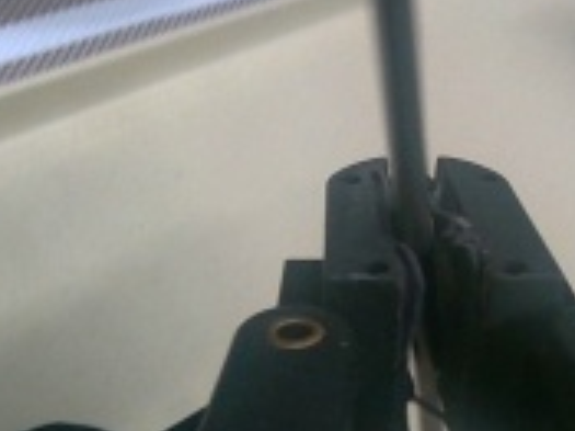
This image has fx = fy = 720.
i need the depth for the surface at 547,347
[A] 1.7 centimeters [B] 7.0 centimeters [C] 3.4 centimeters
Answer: B
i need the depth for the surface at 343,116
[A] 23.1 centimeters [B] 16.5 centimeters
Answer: A
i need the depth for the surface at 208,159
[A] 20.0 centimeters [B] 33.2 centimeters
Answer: A
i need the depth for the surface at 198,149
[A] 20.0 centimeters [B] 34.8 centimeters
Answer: A
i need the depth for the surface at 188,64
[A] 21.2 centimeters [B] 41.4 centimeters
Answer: A
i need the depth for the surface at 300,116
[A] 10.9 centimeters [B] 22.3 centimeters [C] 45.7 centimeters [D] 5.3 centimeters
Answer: B
